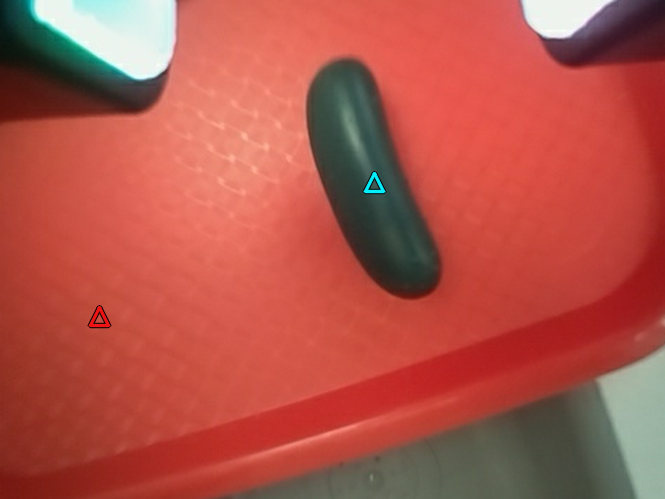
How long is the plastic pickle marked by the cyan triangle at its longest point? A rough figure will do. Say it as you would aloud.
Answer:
eight centimetres
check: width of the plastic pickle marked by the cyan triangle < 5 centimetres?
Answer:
yes
